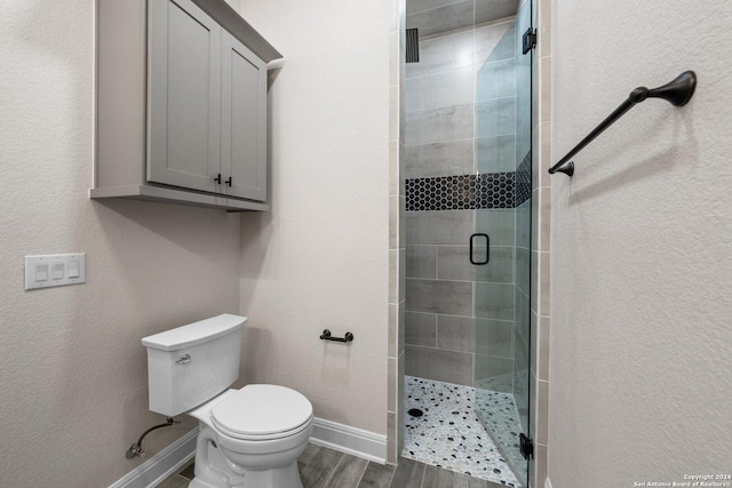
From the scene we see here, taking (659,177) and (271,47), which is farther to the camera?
(271,47)

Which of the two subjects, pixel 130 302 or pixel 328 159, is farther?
pixel 328 159

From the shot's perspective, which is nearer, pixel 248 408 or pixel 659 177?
pixel 659 177

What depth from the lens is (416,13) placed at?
2.11 meters

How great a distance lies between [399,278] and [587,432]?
0.91 m

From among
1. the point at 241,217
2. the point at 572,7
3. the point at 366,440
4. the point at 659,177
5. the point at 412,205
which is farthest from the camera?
the point at 412,205

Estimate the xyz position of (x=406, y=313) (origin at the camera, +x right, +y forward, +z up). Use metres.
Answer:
(0.35, 2.52, -0.60)

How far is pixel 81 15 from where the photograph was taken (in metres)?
1.15

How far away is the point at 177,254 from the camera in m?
1.52

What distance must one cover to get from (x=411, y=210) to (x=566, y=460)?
1.82 metres

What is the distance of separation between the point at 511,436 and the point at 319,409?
1050mm

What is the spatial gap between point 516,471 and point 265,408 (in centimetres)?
126

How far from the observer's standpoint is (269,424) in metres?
1.17

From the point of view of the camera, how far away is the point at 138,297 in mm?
1351

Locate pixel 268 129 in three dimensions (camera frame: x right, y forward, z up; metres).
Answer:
(-0.60, 1.81, 0.70)

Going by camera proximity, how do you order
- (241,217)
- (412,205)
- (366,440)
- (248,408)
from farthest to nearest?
(412,205) → (241,217) → (366,440) → (248,408)

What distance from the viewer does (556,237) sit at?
3.80 ft

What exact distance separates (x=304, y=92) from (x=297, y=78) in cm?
10

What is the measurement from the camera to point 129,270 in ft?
4.31

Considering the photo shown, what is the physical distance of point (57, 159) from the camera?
1.10 metres

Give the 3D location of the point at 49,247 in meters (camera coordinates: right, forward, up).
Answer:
(-1.15, 1.07, -0.01)

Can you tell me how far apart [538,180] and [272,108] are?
5.04 feet

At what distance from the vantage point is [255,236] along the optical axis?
6.08ft
